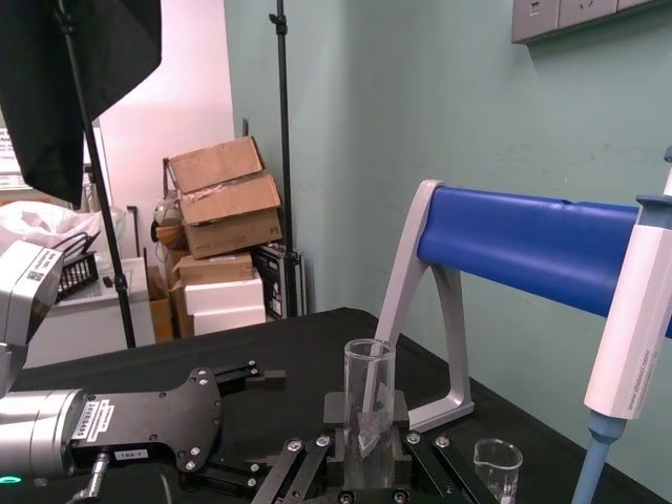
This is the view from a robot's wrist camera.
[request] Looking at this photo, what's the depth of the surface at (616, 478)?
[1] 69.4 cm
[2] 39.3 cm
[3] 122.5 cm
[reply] 2
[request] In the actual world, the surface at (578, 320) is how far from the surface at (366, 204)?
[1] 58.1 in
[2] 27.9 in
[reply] 2
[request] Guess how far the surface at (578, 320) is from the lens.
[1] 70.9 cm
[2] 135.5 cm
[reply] 1
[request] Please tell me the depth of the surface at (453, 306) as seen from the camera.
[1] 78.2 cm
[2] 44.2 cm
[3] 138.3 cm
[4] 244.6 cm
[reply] 2
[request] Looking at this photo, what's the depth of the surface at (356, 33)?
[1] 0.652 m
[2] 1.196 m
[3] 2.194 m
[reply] 2
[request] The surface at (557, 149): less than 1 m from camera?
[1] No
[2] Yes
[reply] 2
